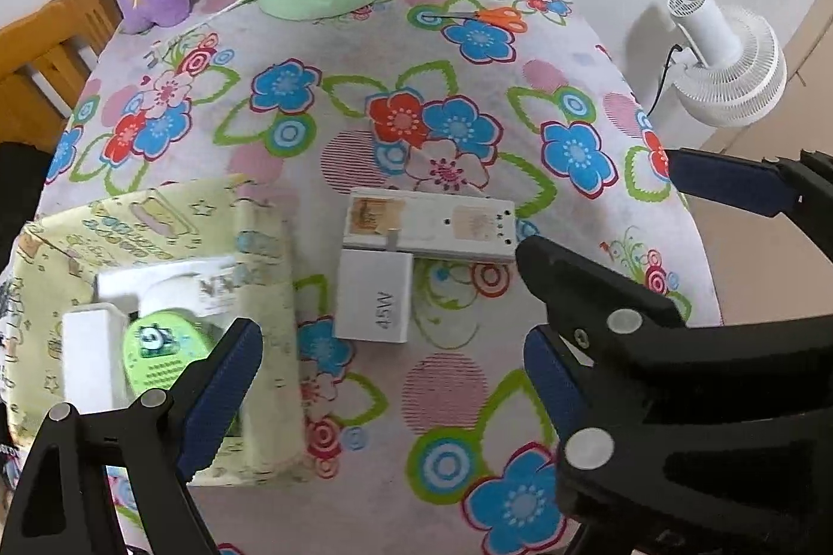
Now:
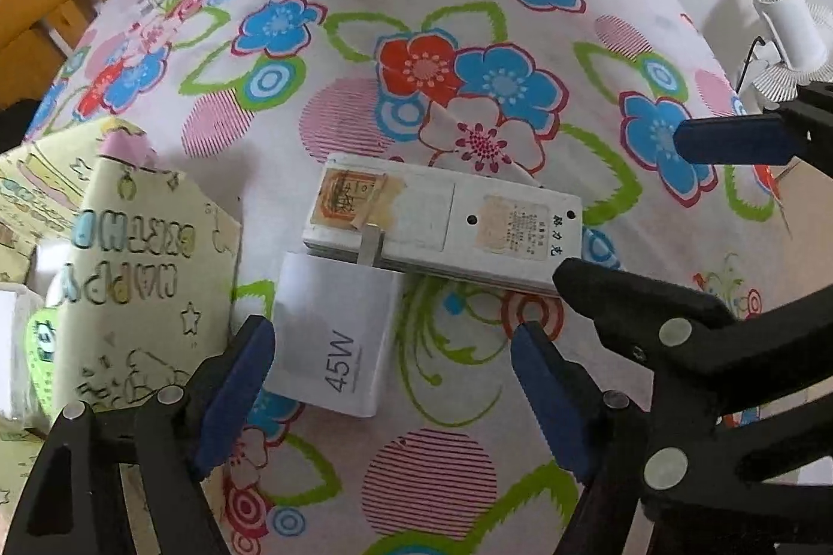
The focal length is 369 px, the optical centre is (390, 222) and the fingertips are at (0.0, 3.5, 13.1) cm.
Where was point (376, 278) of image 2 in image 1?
[400, 259]
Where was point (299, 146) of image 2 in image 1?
[324, 183]
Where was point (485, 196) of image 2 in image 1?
[454, 207]
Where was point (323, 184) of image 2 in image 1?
[352, 207]
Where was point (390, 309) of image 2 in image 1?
[407, 279]
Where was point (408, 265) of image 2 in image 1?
[413, 252]
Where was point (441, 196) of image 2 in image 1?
[427, 209]
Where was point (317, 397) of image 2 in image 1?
[372, 335]
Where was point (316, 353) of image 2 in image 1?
[369, 308]
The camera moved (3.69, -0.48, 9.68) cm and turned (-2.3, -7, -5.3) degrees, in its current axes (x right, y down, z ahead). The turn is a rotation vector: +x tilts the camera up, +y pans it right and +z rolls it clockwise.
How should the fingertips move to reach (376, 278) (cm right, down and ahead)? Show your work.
Match in image 1: (400, 259)
Lens distortion: small
Without the rotation = (400, 259) rotated by (2.3, 7, 5.3) degrees = (443, 247)
Disparity in x = 443 - 376 = 67 px
Pixels from centre = 443 - 390 = 53 px
Depth = (focal length * move right - pixels from centre * move ahead) / disparity = (369 * 3.69 - 53 * 9.68) / 67 = (1361.61 - 513.04) / 67 = 848.57 / 67 = 12.7 cm
Right of the camera = (x - centre x) * depth / focal length = (376 - 390) * 12.7 / 369 = -0.5 cm
Down from the camera = (y - centre y) * depth / focal length = (278 - 222) * 12.7 / 369 = 1.9 cm
From the fingertips = (right, down, depth) - fingertips = (-0.5, 1.9, 12.7) - (0.0, 3.5, 13.1) = (-0.5, -1.6, -0.4) cm
If I closed now, would that point be between the fingertips? maybe
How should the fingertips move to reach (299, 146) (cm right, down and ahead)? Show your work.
Match in image 1: (324, 183)
Lens distortion: small
Without the rotation = (324, 183) rotated by (2.3, 7, 5.3) degrees = (374, 165)
Disparity in x = 374 - 299 = 75 px
Pixels from centre = 374 - 390 = -16 px
Depth = (focal length * move right - pixels from centre * move ahead) / disparity = (369 * 3.69 - (-16) * 9.68) / 75 = (1361.61 - (-154.88)) / 75 = 1516.49 / 75 = 20.2 cm
Right of the camera ~ -5.2 cm
Down from the camera ~ -4.4 cm
From the fingertips = (right, down, depth) - fingertips = (-5.2, -4.4, 20.2) - (0.0, 3.5, 13.1) = (-5.2, -7.9, 7.1) cm
If I closed now, would that point be between the fingertips? no
